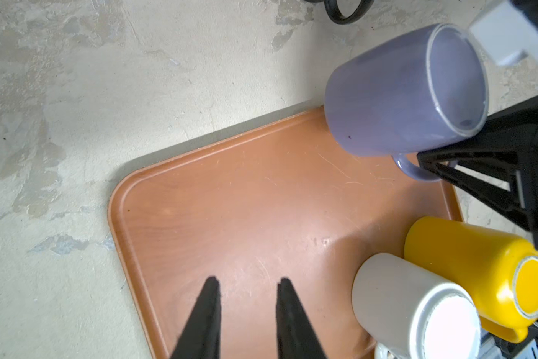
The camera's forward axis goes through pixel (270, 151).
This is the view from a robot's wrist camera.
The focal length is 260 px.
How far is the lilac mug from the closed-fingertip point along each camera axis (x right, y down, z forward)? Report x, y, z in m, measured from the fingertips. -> (0.094, -0.081, 0.097)
